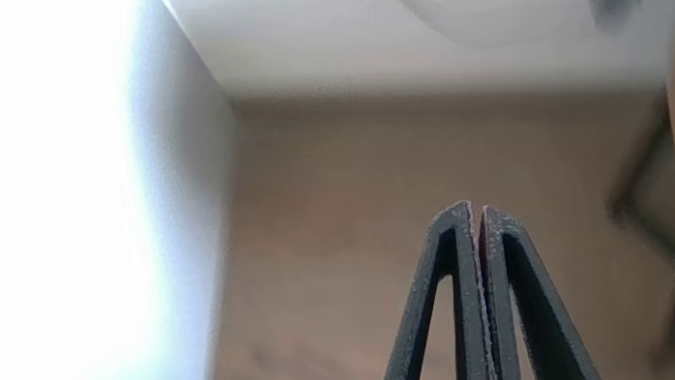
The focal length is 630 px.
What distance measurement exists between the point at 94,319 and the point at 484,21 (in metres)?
0.600

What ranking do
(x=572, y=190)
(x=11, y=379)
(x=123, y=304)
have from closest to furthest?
(x=11, y=379) → (x=123, y=304) → (x=572, y=190)

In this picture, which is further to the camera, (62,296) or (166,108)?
(166,108)

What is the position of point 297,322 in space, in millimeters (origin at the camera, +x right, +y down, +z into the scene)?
(-59, 205, 969)

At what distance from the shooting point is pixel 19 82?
581 mm

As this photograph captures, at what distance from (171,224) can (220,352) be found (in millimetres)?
236

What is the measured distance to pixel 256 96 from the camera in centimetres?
107.0

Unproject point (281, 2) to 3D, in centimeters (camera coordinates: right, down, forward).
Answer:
(-6.6, -23.7, 84.3)

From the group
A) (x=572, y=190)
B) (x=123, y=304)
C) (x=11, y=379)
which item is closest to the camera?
(x=11, y=379)

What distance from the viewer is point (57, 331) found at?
618 millimetres

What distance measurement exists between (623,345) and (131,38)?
760 mm

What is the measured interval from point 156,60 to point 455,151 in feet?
1.562

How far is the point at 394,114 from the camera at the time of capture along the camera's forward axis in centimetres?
108.2

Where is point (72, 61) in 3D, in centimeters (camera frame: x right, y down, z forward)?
(-25.1, -12.1, 65.6)

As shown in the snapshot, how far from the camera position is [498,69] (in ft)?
3.109

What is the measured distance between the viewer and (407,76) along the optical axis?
989 mm

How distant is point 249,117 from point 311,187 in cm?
17.7

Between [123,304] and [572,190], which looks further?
[572,190]

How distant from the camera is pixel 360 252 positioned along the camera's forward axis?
0.994 metres

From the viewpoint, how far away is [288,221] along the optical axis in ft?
3.414

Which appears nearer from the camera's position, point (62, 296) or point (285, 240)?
point (62, 296)

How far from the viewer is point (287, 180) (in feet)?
3.519
